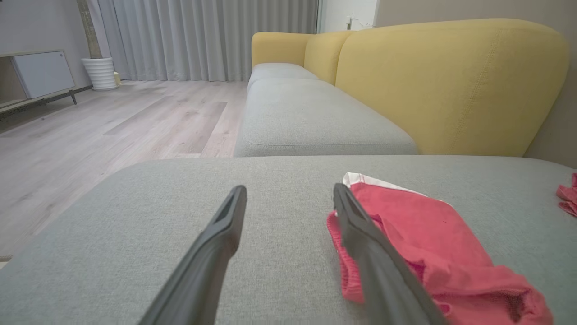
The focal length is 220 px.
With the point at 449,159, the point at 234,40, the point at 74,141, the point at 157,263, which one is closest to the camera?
the point at 157,263

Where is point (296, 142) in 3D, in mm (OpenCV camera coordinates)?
(23, -83, 615)

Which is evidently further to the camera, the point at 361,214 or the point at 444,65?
the point at 444,65

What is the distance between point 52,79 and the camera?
1.80m

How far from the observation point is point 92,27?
2.44 m

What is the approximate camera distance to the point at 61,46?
7.299 feet

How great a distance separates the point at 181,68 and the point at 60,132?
2.30 metres

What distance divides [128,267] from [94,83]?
349.2cm

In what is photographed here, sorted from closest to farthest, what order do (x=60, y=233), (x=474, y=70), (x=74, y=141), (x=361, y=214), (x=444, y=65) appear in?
1. (x=361, y=214)
2. (x=60, y=233)
3. (x=474, y=70)
4. (x=444, y=65)
5. (x=74, y=141)

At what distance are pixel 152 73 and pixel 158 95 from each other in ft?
3.96

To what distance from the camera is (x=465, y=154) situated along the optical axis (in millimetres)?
627

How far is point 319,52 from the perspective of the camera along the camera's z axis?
1.92 meters

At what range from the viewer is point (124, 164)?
3.723 ft

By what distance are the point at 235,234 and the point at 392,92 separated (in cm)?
96.8

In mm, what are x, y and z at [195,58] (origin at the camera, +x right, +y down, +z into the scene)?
(-1418, -1749, 3328)

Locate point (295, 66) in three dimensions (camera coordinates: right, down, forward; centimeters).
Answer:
(7.0, -114.0, 235.6)

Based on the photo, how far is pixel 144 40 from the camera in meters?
3.13

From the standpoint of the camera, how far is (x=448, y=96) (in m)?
0.61

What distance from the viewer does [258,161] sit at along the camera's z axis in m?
0.44

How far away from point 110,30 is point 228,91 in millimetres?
2049

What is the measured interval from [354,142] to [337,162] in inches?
8.80

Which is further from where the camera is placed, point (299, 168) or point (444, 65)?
point (444, 65)
